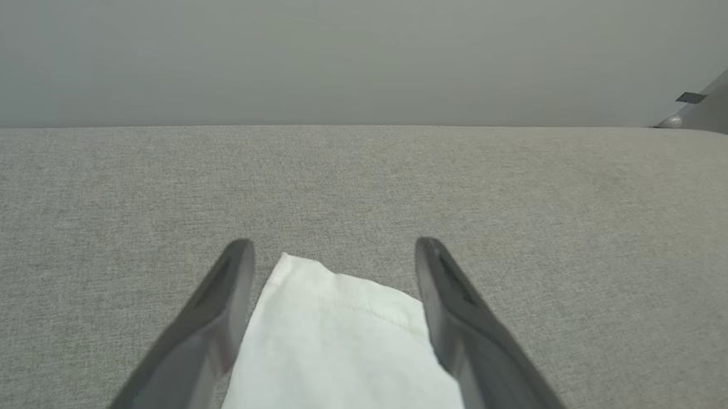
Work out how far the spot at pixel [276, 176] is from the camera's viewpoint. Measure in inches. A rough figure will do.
10 inches
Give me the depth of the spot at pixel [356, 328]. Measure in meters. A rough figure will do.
0.20 meters
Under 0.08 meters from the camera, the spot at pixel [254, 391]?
no
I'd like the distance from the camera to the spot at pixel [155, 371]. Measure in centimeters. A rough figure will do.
6 centimeters
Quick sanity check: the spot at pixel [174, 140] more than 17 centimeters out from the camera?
yes
